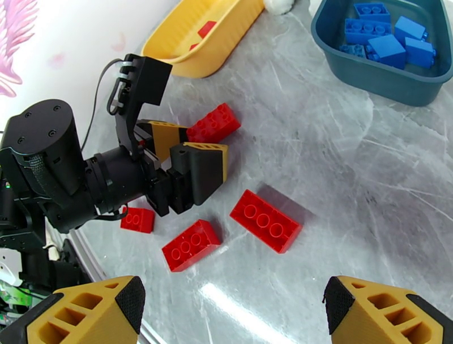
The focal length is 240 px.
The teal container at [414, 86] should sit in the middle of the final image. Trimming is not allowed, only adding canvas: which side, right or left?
Right.
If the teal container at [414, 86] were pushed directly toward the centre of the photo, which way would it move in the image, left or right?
Left.
